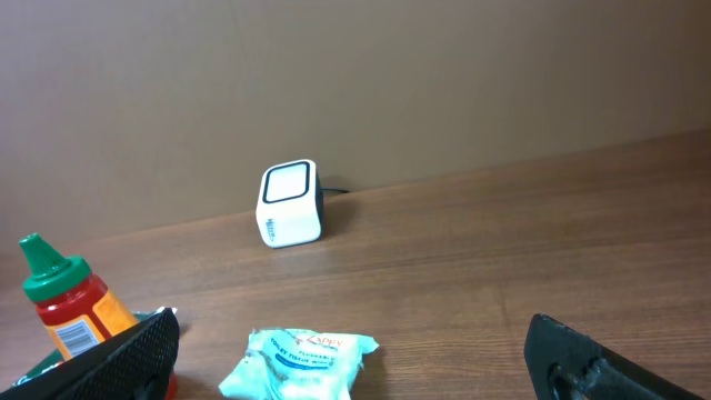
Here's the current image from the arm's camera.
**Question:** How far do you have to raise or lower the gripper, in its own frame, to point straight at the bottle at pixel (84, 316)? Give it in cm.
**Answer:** down by 11.8

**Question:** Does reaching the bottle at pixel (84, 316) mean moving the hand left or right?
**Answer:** left

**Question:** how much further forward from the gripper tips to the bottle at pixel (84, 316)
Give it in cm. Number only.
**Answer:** 13.2

